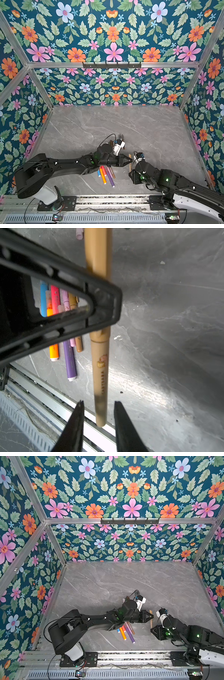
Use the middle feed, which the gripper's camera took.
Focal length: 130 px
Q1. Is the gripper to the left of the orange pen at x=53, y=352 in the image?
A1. no

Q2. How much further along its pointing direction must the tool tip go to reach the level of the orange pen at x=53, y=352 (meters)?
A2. roughly 0.144 meters

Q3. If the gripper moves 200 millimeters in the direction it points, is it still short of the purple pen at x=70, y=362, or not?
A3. no

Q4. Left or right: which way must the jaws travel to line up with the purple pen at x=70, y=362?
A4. left

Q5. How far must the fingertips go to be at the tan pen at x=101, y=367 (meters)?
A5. roughly 0.033 meters

